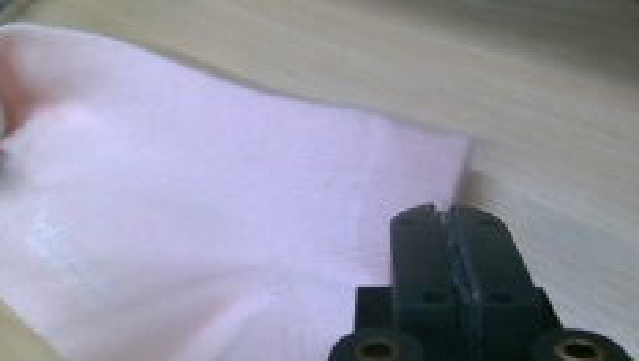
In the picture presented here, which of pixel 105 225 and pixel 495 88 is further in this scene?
pixel 105 225

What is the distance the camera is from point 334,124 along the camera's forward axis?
0.140 m

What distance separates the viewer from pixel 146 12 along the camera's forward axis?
20.9 cm

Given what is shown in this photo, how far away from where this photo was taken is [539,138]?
127 mm

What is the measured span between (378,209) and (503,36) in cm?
5.9

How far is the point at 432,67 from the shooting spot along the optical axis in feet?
0.488

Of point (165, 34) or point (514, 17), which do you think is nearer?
point (514, 17)

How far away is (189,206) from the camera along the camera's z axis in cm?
15.0

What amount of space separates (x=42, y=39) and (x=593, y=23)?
16.3cm

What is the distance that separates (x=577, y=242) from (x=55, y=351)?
126 millimetres

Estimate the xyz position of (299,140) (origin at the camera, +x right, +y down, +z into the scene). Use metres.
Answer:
(-0.004, -0.009, 0.144)

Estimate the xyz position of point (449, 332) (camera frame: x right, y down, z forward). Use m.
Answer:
(0.017, 0.020, 0.075)

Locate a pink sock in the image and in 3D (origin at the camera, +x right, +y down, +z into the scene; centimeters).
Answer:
(192,220), at (-3.0, 1.0, 14.6)

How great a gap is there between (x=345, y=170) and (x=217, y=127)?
51mm

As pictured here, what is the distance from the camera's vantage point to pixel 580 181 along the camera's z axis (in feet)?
0.387

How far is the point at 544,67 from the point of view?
0.135 metres

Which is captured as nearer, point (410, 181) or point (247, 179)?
point (410, 181)

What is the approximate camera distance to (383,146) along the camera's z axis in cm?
12.7
